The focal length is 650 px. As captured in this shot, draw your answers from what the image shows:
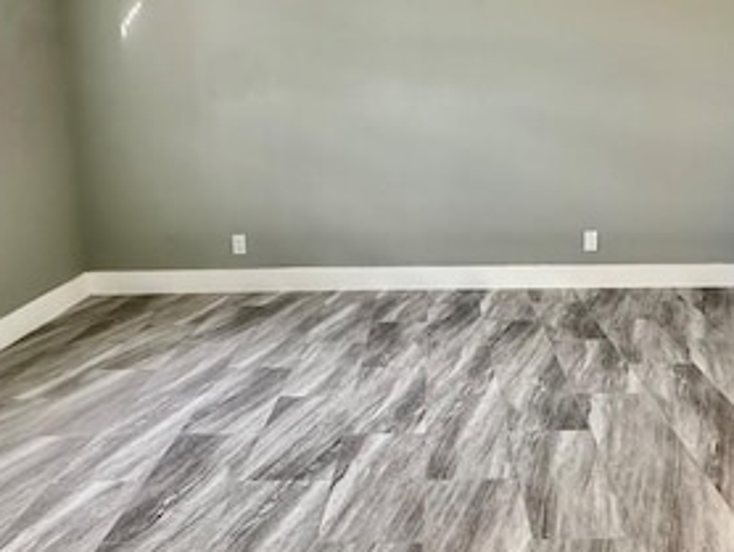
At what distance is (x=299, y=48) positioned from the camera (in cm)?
404

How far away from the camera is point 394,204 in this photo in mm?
4269

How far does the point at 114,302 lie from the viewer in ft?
14.4

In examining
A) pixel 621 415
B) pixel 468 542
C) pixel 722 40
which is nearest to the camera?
pixel 468 542

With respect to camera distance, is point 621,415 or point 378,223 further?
point 378,223

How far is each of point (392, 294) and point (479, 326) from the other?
0.78 meters

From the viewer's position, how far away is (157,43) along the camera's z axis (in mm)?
4105

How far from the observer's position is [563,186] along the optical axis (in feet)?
13.5

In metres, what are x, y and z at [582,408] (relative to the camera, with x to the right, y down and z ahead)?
(0.93, 0.54, 2.76)

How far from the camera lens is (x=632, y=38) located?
151 inches

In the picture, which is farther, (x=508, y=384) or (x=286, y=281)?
(x=286, y=281)

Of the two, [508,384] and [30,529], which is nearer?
[30,529]

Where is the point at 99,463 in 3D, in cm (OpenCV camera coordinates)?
(-96, 66, 258)

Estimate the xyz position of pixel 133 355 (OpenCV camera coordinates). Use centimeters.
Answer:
(-117, 38, 354)

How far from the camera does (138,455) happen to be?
2.62 meters

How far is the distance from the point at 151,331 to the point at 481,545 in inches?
96.7

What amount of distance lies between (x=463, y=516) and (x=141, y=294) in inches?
119

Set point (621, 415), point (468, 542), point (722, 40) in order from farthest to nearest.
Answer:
point (722, 40)
point (621, 415)
point (468, 542)

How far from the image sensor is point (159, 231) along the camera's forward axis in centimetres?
443

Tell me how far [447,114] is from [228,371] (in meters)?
2.06

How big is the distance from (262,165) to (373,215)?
79cm

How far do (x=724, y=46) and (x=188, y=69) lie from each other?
3.39 meters

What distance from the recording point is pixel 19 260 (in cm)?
383
